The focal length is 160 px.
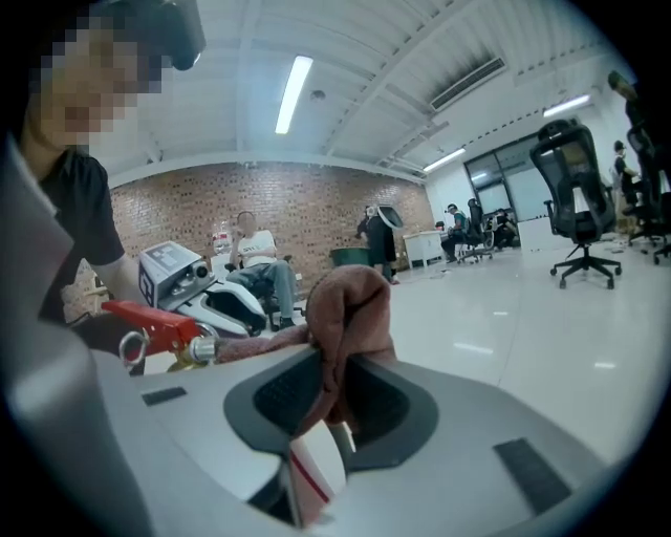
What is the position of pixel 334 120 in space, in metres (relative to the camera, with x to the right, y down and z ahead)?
(0.005, -2.517, 2.151)

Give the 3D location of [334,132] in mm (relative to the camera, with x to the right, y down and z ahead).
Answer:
(6, -2458, 2405)

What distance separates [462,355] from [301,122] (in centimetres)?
334.6

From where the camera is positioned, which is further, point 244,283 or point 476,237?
point 476,237

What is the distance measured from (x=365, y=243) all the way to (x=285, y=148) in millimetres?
2432

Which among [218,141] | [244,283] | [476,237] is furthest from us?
[476,237]

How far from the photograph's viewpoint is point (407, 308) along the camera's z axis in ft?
3.898

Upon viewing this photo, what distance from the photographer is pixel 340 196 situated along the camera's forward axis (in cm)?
291.2

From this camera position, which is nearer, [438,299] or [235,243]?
[438,299]

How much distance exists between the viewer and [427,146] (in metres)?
2.933

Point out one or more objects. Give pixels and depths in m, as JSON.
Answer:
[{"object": "cloth", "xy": [350, 299], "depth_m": 0.096}]

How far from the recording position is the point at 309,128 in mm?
2231

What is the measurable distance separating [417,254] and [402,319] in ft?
9.288

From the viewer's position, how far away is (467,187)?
329.9 centimetres

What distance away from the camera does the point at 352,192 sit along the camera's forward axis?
305.5 cm

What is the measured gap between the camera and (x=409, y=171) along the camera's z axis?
3.962 meters

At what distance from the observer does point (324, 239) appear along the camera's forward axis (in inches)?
106.46

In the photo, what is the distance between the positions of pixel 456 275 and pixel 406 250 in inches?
73.03
